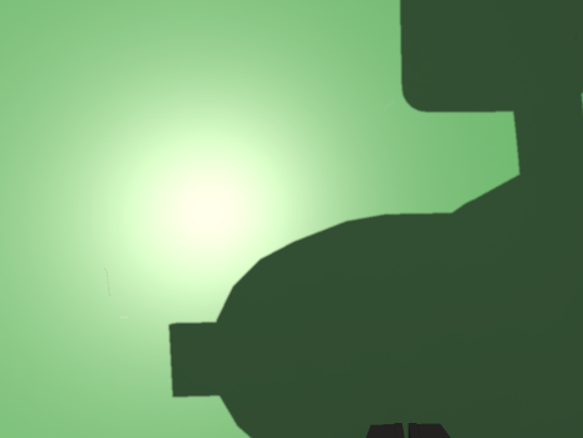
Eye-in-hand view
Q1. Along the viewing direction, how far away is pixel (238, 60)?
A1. 11.6 centimetres

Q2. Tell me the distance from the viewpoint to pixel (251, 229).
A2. 12.2 centimetres

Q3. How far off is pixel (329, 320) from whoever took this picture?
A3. 12.4 centimetres

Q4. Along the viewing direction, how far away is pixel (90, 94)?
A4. 12.0 centimetres

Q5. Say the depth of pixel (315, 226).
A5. 12.1 centimetres

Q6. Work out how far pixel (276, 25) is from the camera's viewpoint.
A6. 11.4 centimetres

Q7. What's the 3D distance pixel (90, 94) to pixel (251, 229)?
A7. 4.5 centimetres

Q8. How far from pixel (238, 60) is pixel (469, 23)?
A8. 5.0 centimetres

